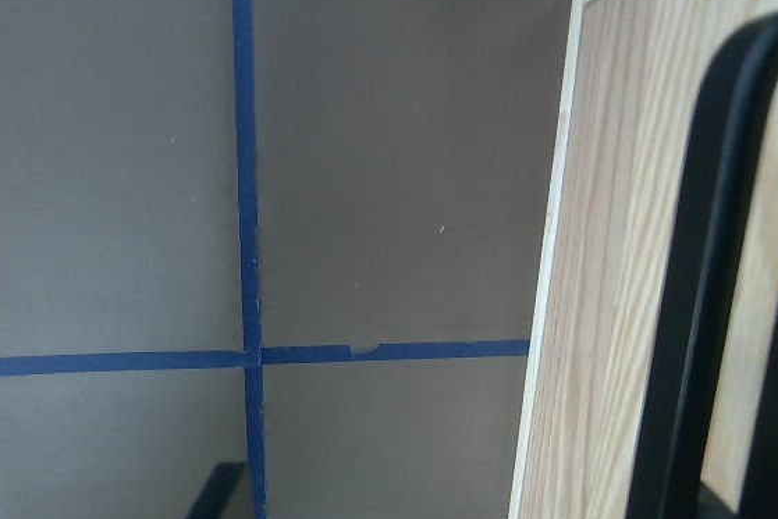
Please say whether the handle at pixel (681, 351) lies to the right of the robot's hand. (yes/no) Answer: Yes
